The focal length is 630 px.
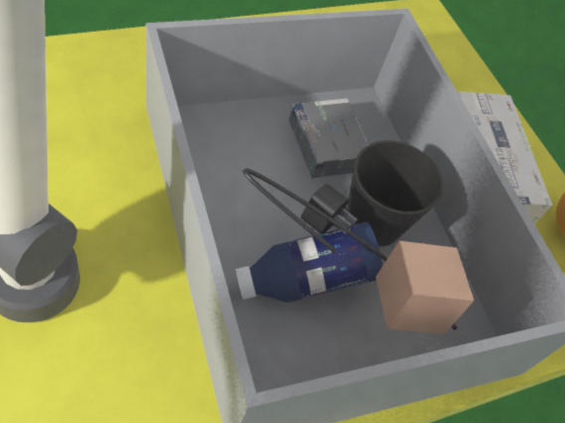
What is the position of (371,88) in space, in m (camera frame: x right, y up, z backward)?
(0.114, 0.158, -0.815)

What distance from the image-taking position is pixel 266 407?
0.453 m

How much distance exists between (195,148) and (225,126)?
1.98 inches

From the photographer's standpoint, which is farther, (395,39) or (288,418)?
(395,39)

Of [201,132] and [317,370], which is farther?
[201,132]

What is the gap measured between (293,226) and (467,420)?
1.005 metres

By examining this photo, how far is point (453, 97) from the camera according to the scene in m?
0.658

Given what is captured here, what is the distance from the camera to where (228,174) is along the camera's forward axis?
697mm

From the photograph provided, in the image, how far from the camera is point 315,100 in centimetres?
78.5

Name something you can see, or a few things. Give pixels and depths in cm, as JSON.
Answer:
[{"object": "cup", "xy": [393, 187], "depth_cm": 69.3}, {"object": "cube", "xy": [423, 288], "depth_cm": 50.7}, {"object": "charger", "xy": [329, 207], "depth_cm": 57.4}, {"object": "box", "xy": [328, 135], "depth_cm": 71.6}]

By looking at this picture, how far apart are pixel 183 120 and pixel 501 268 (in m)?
0.381

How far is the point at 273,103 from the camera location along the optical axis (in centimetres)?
77.0

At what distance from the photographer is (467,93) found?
0.758 m

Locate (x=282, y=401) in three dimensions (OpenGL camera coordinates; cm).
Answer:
(0.0, -13.6, -45.2)

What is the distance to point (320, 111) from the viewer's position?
735mm

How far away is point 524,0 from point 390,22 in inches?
78.96

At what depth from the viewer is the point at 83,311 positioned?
58.2 centimetres

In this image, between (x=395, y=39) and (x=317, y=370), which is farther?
(x=395, y=39)
